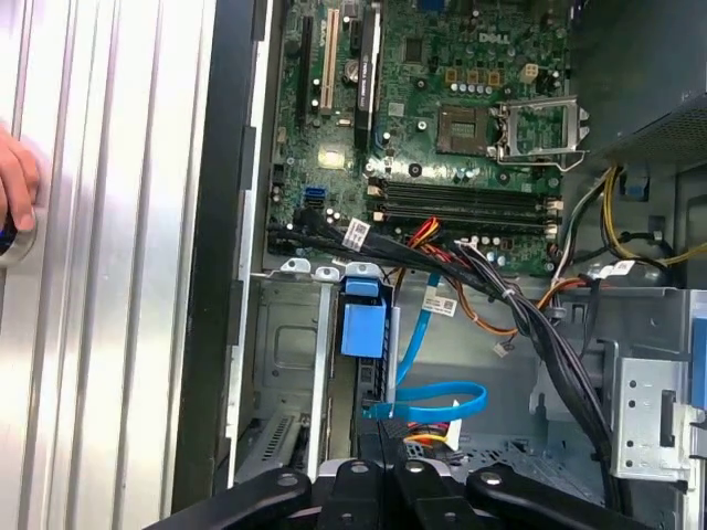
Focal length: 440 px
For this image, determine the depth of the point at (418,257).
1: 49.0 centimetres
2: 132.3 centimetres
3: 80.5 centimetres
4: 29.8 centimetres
4
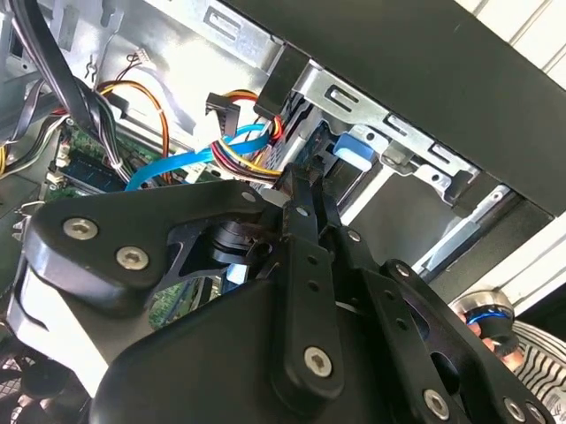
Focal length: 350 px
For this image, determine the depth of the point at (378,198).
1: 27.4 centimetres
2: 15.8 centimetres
1
